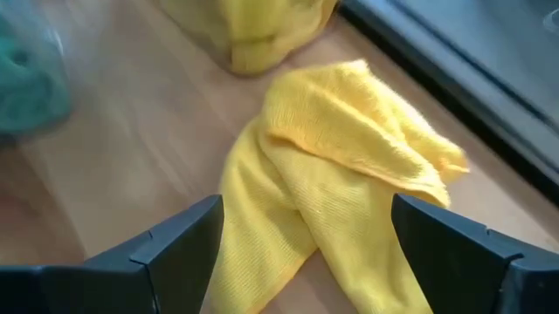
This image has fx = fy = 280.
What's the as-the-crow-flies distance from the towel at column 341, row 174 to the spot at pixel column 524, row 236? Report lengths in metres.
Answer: 0.157 m.
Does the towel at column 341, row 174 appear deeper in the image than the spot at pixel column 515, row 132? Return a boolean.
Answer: False
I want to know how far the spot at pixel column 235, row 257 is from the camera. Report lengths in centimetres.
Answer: 17.5 cm.
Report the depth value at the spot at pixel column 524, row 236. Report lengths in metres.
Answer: 0.223 m.
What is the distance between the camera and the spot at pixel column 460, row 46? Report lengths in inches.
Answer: 12.0 in.
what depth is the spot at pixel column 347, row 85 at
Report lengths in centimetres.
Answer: 24.7 cm.
